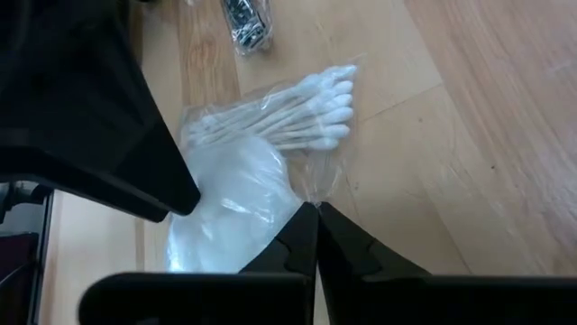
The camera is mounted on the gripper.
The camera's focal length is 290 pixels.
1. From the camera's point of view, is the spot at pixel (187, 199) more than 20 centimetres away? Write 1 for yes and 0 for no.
0
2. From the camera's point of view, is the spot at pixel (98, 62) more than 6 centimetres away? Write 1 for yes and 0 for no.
1
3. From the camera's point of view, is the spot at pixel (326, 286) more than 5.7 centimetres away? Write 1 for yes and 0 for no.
1
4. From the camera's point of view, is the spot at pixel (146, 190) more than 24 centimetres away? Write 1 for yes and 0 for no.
0
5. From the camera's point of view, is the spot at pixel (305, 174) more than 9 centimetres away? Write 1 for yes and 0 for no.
1
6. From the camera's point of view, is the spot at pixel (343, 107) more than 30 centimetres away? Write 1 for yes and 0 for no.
0
